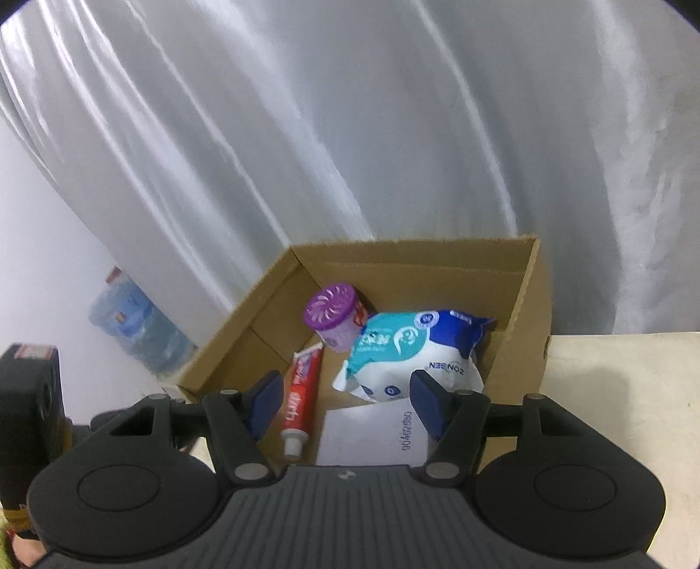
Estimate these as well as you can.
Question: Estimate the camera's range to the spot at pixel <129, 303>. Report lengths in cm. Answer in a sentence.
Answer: The distance from the camera to the spot at pixel <129, 303> is 88.7cm.

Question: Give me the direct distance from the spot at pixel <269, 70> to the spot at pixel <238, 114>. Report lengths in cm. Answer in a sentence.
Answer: Taking depth into account, the spot at pixel <269, 70> and the spot at pixel <238, 114> are 7.3cm apart.

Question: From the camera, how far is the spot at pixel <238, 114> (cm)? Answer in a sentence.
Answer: The image puts the spot at pixel <238, 114> at a depth of 32.9cm.

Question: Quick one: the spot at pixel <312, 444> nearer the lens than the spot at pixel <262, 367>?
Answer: yep

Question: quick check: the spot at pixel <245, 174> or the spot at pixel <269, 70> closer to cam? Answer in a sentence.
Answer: In the depth comparison of the spot at pixel <245, 174> and the spot at pixel <269, 70>, the closer one is the spot at pixel <269, 70>.

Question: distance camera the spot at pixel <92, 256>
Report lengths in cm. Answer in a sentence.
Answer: The camera is separated from the spot at pixel <92, 256> by 84.6cm.

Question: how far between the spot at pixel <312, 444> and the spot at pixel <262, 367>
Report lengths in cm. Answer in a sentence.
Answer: Taking depth into account, the spot at pixel <312, 444> and the spot at pixel <262, 367> are 12.0cm apart.

